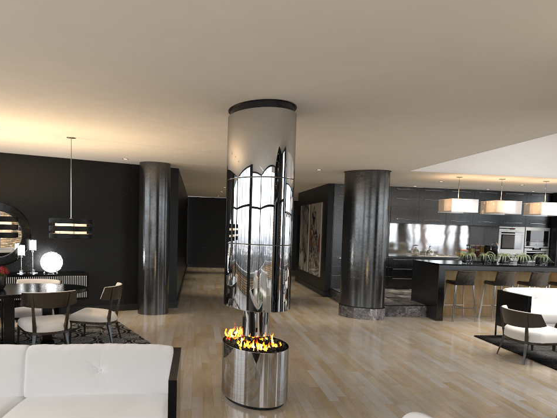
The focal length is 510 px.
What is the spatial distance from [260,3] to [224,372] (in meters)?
3.35

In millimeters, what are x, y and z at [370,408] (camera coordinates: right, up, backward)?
(848, -1837, -4602)

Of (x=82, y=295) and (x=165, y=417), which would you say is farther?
(x=82, y=295)

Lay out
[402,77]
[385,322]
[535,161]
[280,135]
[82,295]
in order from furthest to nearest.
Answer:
[535,161] → [385,322] → [82,295] → [280,135] → [402,77]

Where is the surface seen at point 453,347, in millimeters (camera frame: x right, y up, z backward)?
(2511, -1986, -7250)

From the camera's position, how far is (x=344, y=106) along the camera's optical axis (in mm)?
4737

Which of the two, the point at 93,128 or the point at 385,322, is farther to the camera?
the point at 385,322

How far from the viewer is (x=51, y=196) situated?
891 cm

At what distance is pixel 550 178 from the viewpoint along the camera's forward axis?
10035 mm

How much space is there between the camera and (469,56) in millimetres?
3333

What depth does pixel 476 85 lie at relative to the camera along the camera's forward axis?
3.95 meters

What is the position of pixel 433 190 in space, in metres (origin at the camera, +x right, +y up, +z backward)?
(3.79, 0.43, -12.81)

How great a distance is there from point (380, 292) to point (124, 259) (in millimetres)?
4785

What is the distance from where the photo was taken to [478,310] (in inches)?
402

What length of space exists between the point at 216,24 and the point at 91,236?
182 inches

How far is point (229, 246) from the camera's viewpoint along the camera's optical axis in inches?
187

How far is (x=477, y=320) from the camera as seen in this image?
9605mm

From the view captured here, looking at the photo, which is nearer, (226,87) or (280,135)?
(226,87)

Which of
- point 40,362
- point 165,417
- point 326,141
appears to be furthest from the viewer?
point 326,141

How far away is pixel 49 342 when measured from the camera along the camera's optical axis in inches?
257

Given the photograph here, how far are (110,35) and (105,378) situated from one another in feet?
7.11

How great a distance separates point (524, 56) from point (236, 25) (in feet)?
5.84

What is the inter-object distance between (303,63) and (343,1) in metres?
0.97
